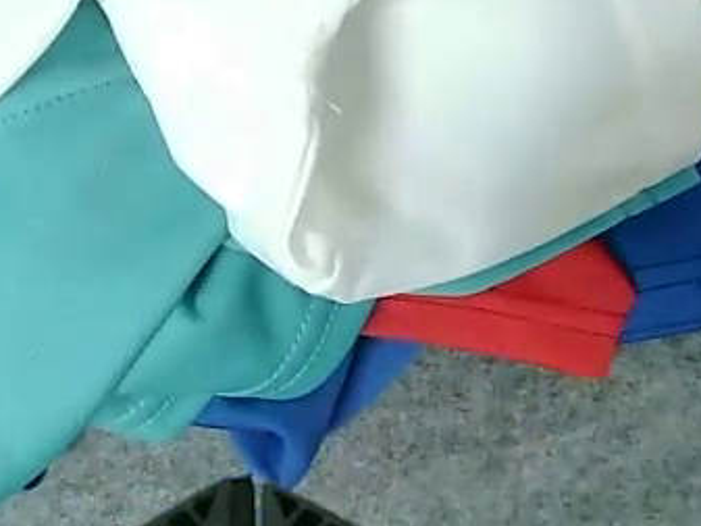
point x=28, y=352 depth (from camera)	7.4 inches.
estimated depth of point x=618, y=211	9.0 inches.
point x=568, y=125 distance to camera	7.8 inches.
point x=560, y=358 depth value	9.5 inches.
